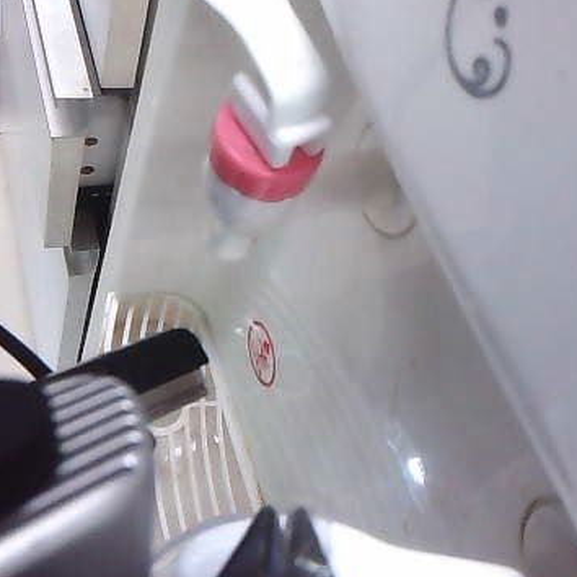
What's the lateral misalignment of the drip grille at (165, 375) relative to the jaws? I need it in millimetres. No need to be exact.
left 27 mm
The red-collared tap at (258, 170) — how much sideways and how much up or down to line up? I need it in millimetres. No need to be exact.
left 8 mm, then up 19 mm
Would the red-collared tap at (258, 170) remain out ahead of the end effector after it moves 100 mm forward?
no
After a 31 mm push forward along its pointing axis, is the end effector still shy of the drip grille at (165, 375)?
yes
